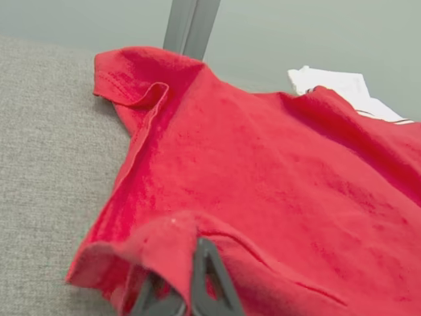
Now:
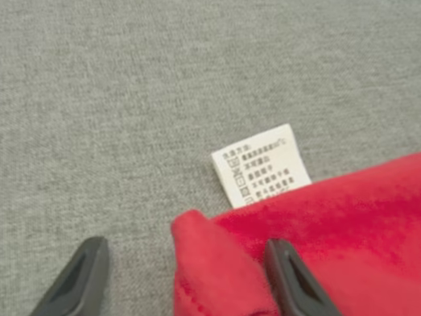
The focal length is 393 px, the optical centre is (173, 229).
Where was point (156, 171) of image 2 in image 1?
[93, 135]
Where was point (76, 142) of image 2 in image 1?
[58, 118]
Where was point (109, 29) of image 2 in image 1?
[86, 82]
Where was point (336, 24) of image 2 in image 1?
hidden
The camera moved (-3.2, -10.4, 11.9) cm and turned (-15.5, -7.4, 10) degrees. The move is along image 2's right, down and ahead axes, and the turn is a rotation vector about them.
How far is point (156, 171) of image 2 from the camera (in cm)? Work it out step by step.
In image 1: (93, 135)
Lens distortion: small
Without the rotation = (93, 135) rotated by (15.5, 7.4, -10) degrees = (113, 29)
Disparity in y = 29 - 171 = -142 px
Pixels from centre = 29 - 229 = -200 px
Depth = (focal length × move down - pixels from centre × move ahead) / disparity = (393 × (-10.4) - (-200) × 11.9) / (-142) = (-4087.2 - (-2380)) / (-142) = -1707.2 / (-142) = 12.0 cm
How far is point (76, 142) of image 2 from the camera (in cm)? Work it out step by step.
In image 1: (58, 118)
Lens distortion: small
Without the rotation = (58, 118) rotated by (15.5, 7.4, -10) degrees = (73, 17)
Disparity in y = 17 - 142 = -125 px
Pixels from centre = 17 - 229 = -212 px
Depth = (focal length × move down - pixels from centre × move ahead) / disparity = (393 × (-10.4) - (-212) × 11.9) / (-125) = (-4087.2 - (-2522.8)) / (-125) = -1564.4 / (-125) = 12.5 cm
